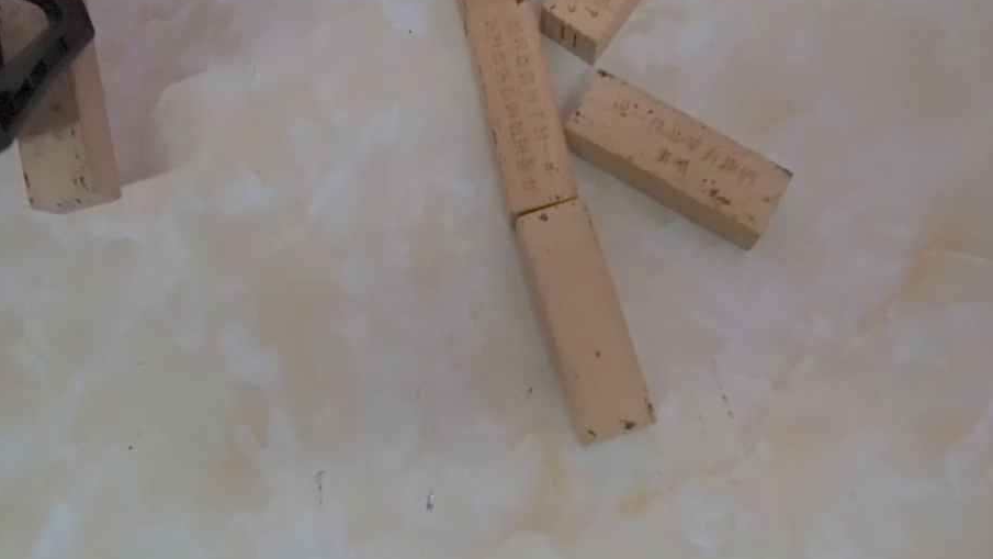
need width of the plain wood building block near [562, 250]
[centimeters]
2.6 cm

Looking at this picture, how long is the plain wood building block near [562, 250], in centimeters?
7.5 cm

What's the camera's distance to the plain wood building block near [562, 250], in centimeters?
24.9 cm

